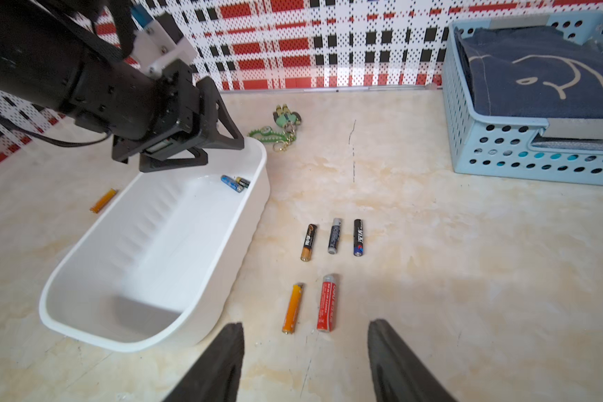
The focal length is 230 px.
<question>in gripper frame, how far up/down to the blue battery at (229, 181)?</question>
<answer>37 mm down</answer>
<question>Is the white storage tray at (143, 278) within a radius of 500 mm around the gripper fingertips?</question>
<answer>yes</answer>
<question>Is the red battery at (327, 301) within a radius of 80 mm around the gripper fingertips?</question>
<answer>no</answer>
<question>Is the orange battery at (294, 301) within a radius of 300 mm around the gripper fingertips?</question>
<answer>yes</answer>
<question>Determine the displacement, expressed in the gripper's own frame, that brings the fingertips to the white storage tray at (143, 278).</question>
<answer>194 mm left, 111 mm down and 152 mm forward</answer>
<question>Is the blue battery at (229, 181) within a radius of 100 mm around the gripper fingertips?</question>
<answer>no</answer>
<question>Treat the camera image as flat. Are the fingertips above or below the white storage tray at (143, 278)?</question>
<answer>below</answer>
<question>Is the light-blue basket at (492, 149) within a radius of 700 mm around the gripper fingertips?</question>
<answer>yes</answer>
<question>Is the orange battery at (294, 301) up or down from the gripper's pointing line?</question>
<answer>down</answer>
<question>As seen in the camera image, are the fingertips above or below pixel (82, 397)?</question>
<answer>above</answer>
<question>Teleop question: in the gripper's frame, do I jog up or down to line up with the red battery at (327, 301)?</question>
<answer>down</answer>
